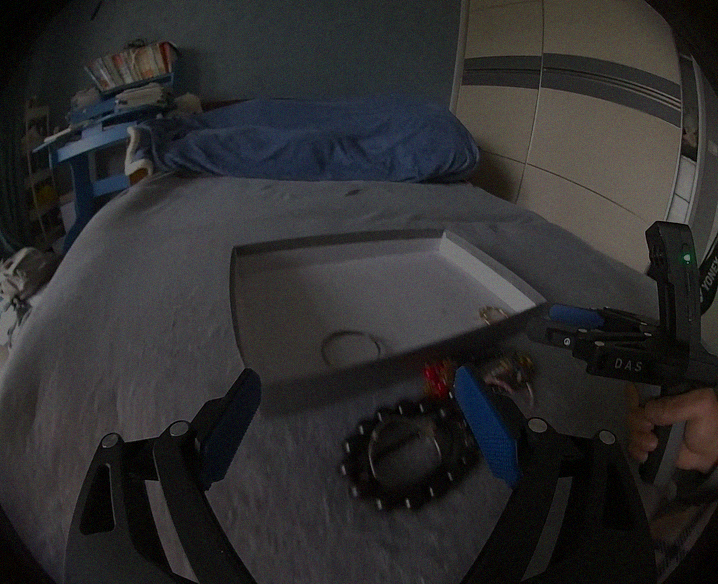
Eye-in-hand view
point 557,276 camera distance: 39.7 cm
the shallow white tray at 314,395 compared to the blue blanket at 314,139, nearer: the shallow white tray
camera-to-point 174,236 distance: 37.1 cm
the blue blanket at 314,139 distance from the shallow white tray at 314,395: 95.1 cm
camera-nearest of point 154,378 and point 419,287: point 154,378
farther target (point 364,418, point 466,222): point 466,222
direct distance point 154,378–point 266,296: 13.7 cm
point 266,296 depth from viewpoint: 26.5 cm
